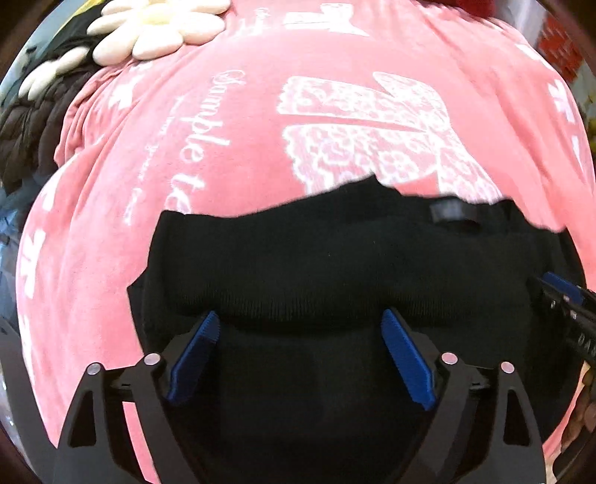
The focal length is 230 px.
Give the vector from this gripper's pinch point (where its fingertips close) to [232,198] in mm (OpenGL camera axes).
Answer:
(-44, 68, -16)

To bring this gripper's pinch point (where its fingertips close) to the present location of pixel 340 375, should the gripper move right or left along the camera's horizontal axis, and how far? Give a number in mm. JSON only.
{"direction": "right", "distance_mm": 21}

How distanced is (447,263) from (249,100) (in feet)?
0.749

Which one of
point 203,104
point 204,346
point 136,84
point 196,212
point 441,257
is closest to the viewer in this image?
point 204,346

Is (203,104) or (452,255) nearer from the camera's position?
(452,255)

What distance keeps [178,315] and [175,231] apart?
54mm

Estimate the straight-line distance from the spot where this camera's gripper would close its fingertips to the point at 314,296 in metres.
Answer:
0.026

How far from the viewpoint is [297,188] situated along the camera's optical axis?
149 mm

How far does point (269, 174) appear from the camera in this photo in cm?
15.5

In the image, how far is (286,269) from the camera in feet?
0.382

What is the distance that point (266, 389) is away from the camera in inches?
3.86

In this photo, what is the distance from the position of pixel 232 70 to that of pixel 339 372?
1.189 feet

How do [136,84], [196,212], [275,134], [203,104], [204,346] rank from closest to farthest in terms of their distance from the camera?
[204,346] → [196,212] → [275,134] → [203,104] → [136,84]

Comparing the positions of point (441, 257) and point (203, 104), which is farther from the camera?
point (203, 104)

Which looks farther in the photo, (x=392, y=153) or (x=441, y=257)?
(x=392, y=153)

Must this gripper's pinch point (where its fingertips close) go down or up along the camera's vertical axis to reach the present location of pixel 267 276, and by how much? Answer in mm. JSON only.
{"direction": "up", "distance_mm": 21}

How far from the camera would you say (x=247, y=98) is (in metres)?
0.201

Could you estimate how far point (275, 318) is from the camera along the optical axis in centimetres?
10.9

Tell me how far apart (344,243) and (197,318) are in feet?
0.291

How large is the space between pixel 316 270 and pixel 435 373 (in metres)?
0.073

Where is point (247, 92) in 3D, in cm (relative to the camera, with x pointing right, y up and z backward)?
(-5.6, 17.0, -20.7)

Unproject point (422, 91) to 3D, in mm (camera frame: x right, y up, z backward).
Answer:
(167, 212, -224)

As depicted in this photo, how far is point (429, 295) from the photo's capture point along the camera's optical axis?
4.18 inches

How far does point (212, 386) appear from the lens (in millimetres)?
97

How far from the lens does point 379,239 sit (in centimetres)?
11.8

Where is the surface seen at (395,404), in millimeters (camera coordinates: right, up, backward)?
(48, -78, -89)

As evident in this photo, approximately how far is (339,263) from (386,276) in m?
0.025
